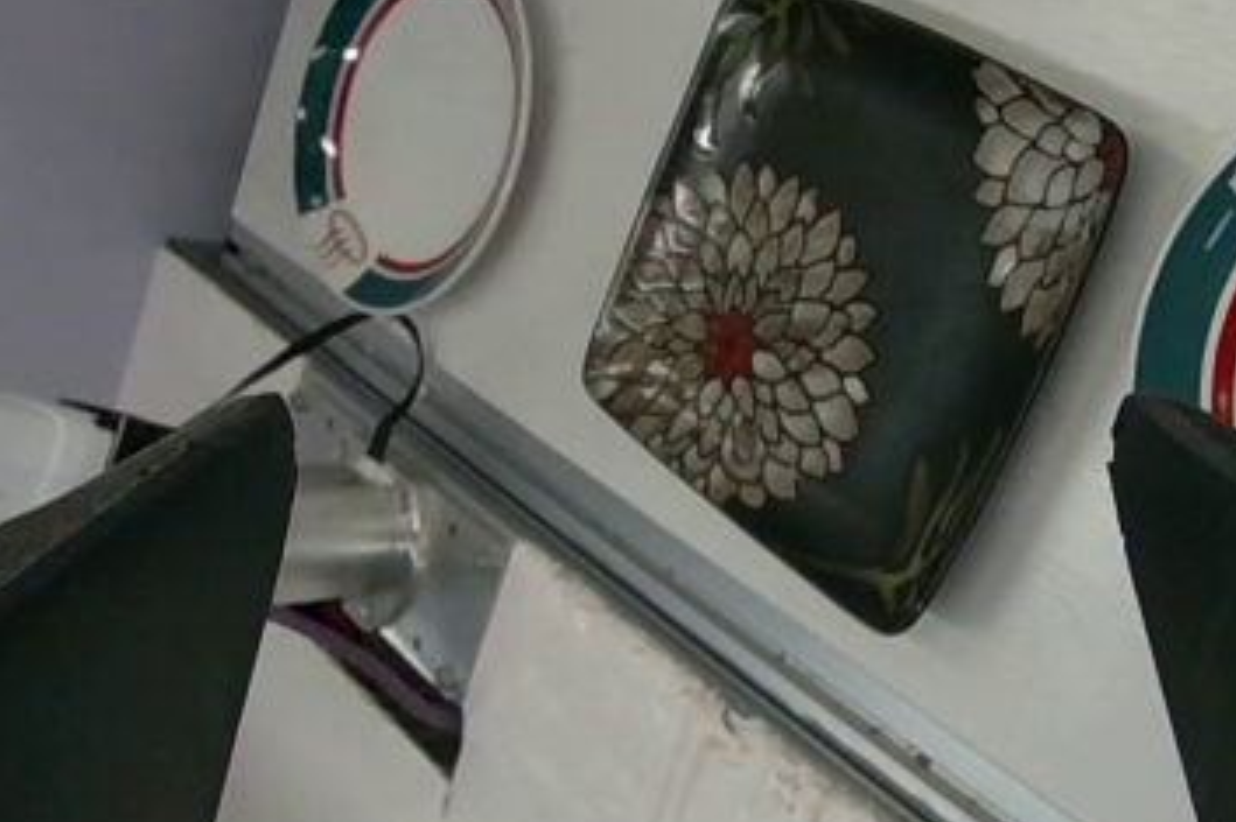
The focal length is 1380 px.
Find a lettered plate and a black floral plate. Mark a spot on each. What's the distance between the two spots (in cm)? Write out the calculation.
Lettered plate: at (411, 113), depth ~ 71.3 cm
Black floral plate: at (873, 222), depth ~ 50.4 cm
Offset across the image ~ 22.1 cm
Depth offset = 71.3 - 50.4 = 20.9 cm
Distance = sqrt(offset across the image**2 + depth offset**2) = sqrt(22.1**2 + 20.9**2) = 30.4 cm
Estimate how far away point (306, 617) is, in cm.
71.3
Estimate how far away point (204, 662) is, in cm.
12.4
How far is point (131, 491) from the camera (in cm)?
11.3
